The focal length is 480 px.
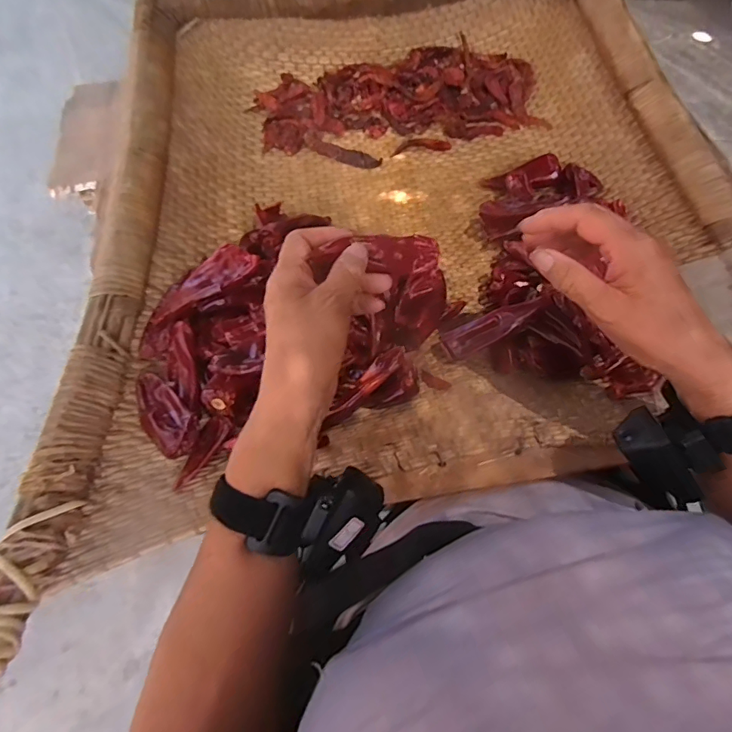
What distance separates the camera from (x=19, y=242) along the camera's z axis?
3.720 feet

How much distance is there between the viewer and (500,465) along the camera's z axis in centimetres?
37.9

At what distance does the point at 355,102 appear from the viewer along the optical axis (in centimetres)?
58.8

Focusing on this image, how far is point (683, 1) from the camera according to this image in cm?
140.8

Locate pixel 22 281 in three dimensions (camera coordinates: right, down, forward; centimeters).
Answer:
(-74.5, -19.6, 109.6)

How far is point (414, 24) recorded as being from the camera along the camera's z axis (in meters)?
0.56

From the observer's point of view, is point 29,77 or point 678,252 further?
point 29,77

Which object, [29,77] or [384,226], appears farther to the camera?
[29,77]

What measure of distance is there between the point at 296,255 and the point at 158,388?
174mm

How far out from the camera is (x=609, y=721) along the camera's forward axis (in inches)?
7.89

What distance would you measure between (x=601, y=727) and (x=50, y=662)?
2.807 ft

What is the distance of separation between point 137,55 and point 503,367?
49.1cm

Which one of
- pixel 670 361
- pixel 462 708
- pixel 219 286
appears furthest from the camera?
pixel 219 286

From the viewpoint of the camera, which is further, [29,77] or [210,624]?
[29,77]

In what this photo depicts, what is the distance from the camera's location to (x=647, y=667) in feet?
0.70

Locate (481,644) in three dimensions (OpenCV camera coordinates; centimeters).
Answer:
(5.8, 13.2, 24.8)

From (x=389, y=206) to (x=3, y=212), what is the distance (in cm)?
112.3

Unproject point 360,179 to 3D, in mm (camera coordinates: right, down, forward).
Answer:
(-5, -231, 556)

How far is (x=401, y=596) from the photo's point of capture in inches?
12.04

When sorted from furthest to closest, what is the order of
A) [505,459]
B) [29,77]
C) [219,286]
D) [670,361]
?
[29,77]
[219,286]
[505,459]
[670,361]

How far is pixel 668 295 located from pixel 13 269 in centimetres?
128.3

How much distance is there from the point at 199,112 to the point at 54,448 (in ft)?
1.30

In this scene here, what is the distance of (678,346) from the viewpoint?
271 millimetres
